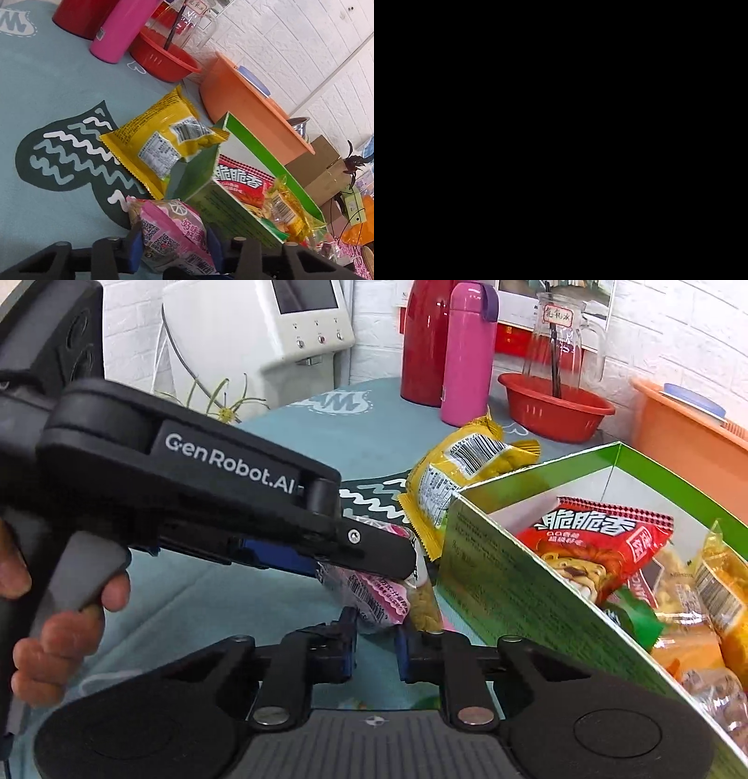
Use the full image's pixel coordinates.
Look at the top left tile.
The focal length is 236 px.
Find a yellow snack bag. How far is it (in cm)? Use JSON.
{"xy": [164, 140], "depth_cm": 21.1}
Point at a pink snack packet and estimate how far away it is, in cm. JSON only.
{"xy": [174, 235], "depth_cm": 13.9}
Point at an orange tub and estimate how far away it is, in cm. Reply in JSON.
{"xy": [253, 116], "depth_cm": 44.1}
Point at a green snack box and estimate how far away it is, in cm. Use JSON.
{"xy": [234, 210], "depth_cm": 19.3}
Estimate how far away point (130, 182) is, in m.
0.226
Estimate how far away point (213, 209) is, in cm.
19.9
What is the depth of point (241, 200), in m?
0.237
